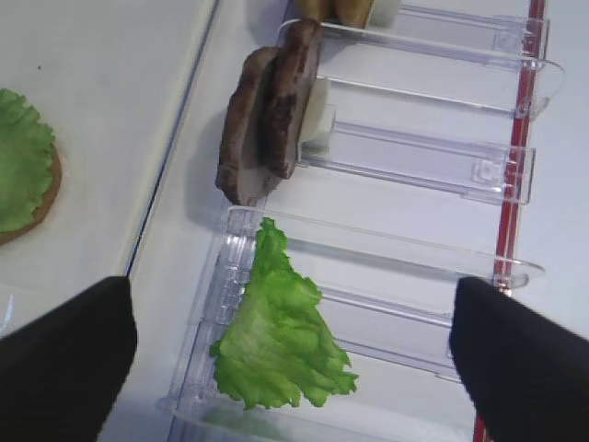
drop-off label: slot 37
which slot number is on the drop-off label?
The drop-off label says slot 37.
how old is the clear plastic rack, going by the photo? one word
Unknown
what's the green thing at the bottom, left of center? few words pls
a frilly lettuce leaf
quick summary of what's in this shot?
A clear plastic rack on a white surface holds a green lettuce leaf and some brown patty-like pieces, with more lettuce on a round brown item at the left and dark gripper fingers at the lower edges.
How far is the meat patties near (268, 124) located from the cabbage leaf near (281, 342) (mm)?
107 millimetres
